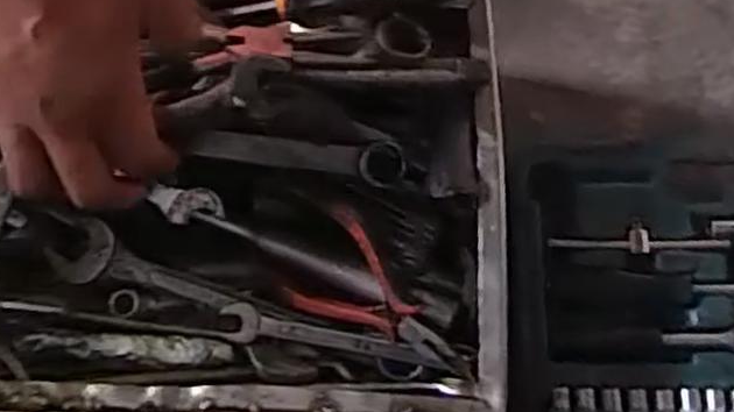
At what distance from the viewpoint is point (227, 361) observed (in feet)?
1.456

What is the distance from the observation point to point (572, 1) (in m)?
0.598

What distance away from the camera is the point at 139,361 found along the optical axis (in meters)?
0.443

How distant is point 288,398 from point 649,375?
0.215m

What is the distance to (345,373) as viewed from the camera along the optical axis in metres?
0.470

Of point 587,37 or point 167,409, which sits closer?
point 167,409

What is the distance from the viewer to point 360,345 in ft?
1.480

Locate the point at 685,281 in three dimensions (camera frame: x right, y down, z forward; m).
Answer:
(0.189, 0.044, 0.499)

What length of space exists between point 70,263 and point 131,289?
0.040 meters

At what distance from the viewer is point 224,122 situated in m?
0.429

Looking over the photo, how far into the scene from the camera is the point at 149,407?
1.345 feet

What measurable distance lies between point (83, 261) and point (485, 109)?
0.234 meters

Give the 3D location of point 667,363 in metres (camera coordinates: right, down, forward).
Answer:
(0.173, 0.090, 0.491)

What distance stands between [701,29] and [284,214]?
1.082 feet

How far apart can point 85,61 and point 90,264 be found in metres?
0.144

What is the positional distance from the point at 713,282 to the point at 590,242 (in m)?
0.075

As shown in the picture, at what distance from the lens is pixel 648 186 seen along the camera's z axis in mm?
504

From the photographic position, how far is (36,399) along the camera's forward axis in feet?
1.343

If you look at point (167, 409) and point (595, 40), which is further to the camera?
point (595, 40)

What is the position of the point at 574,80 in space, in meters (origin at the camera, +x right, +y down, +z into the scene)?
(0.148, -0.090, 0.588)
